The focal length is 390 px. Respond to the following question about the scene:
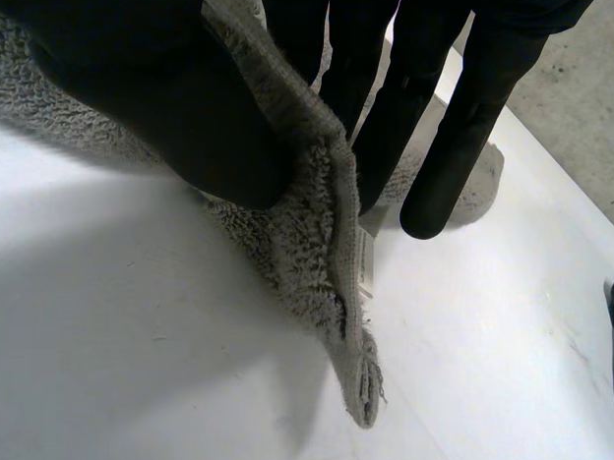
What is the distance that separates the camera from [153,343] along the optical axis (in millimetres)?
109

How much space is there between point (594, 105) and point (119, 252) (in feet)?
2.03

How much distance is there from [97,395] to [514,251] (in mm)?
275

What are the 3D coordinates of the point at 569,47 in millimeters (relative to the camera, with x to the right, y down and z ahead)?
(352, -245, 515)

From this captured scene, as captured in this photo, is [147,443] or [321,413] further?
[321,413]

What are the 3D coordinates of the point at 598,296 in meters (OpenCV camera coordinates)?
(0.247, 0.056, 0.327)

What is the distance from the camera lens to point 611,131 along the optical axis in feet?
1.68

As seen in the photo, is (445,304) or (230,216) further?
(445,304)

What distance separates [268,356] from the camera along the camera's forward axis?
0.13m

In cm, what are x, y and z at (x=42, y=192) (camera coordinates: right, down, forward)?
(-8.0, -1.1, 11.5)

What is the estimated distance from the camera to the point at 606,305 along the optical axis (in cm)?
32.4

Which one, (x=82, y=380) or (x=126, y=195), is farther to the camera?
(x=126, y=195)

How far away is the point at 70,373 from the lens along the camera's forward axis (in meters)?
0.09

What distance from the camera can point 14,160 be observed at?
116 mm

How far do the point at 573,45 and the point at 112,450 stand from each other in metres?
0.65

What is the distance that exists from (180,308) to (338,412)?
63 millimetres

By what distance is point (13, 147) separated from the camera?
0.387 feet

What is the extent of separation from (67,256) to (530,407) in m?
0.21

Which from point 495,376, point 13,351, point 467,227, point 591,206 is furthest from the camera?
point 591,206

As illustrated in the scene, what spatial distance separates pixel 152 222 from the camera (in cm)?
13.0

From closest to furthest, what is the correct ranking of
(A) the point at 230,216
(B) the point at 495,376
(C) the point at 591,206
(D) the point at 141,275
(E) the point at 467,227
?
(D) the point at 141,275 < (A) the point at 230,216 < (B) the point at 495,376 < (E) the point at 467,227 < (C) the point at 591,206

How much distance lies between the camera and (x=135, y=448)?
0.305 feet

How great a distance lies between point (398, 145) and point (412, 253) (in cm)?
8.3
